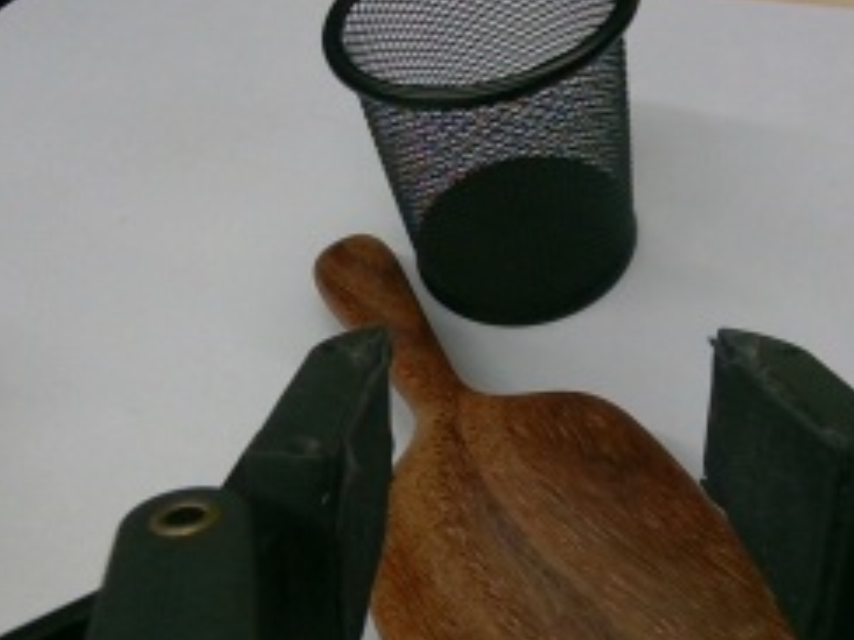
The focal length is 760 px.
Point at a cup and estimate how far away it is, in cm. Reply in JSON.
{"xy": [498, 113], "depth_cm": 19.5}
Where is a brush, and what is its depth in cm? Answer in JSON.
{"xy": [568, 564], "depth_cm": 16.3}
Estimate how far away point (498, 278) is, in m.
0.250
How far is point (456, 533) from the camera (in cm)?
17.6
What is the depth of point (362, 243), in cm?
27.5
